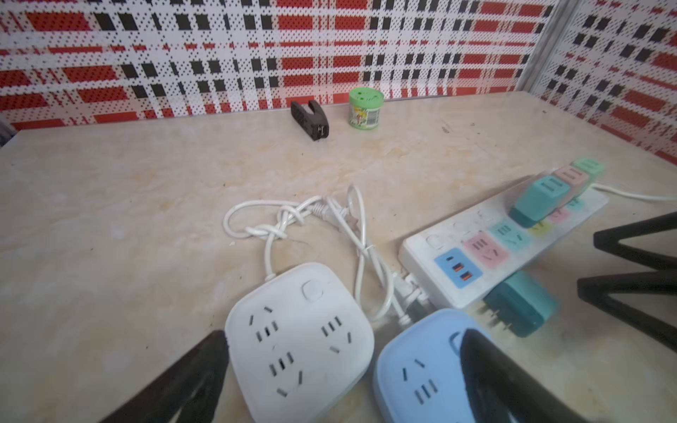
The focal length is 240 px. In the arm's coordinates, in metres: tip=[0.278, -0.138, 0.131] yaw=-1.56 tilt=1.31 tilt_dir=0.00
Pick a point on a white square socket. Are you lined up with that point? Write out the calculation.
White square socket: pixel (296, 340)
Where the gripper would land, going straight down: (334, 404)
Gap right in the image ≈ -0.029 m
Gap up in the image ≈ 0.035 m
Image right, in the arm's axes = (cos(yaw), sin(yaw)) = (cos(-1.56), sin(-1.56)) = (0.011, -1.000)
Image up, in the arm's axes = (-sin(yaw), cos(yaw)) = (1.000, 0.011)
Move = gap right * image right + gap up * image up = -0.029 * (0.011, -1.000) + 0.035 * (1.000, 0.011) = (0.035, 0.029) m
New position = tip + move = (0.278, -0.138) + (0.035, 0.029) = (0.313, -0.109) m
Length of the move = sqrt(0.035^2 + 0.029^2) = 0.045 m
Lined up (within 0.02 m)? 0.045 >= 0.02, so no
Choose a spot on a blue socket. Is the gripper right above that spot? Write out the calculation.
Blue socket: pixel (421, 366)
Where the gripper would land, going straight down: (334, 404)
Gap right in the image ≈ 0.062 m
Gap up in the image ≈ 0.020 m
Image right, in the arm's axes = (cos(yaw), sin(yaw)) = (cos(-1.56), sin(-1.56)) = (0.011, -1.000)
Image up, in the arm's axes = (-sin(yaw), cos(yaw)) = (1.000, 0.011)
Move = gap right * image right + gap up * image up = 0.062 * (0.011, -1.000) + 0.020 * (1.000, 0.011) = (0.021, -0.062) m
New position = tip + move = (0.278, -0.138) + (0.021, -0.062) = (0.299, -0.200) m
Length of the move = sqrt(0.021^2 + (-0.062)^2) = 0.065 m
Lined up (within 0.02 m)? 0.065 >= 0.02, so no
